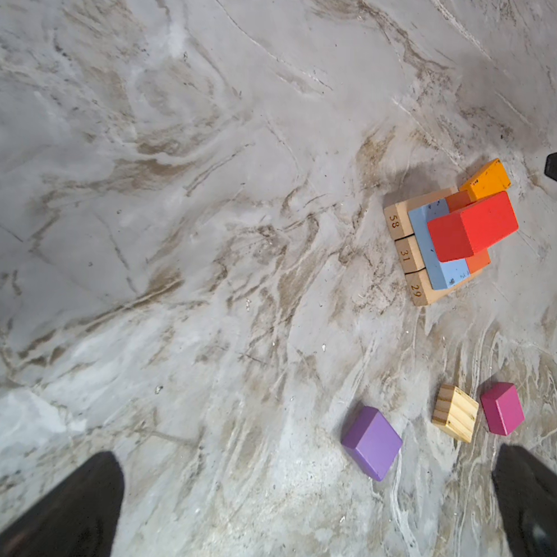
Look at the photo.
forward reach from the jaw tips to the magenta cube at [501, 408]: 16 centimetres
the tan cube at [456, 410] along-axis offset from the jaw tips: 15 centimetres
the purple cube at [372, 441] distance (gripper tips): 17 centimetres
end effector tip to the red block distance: 21 centimetres
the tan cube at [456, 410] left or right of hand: right
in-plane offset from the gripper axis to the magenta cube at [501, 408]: 16 centimetres to the right, 16 centimetres down
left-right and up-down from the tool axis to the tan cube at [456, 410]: 11 centimetres to the right, 14 centimetres down
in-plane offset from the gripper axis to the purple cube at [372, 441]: 4 centimetres to the right, 12 centimetres down
